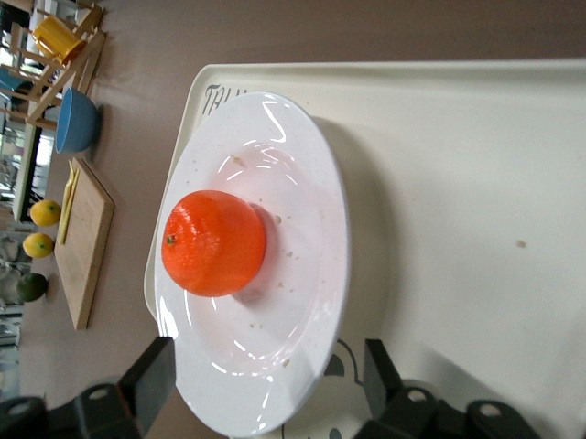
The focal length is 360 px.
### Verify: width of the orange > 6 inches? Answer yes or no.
No

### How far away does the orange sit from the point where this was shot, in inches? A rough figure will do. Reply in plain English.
Approximately 8 inches.

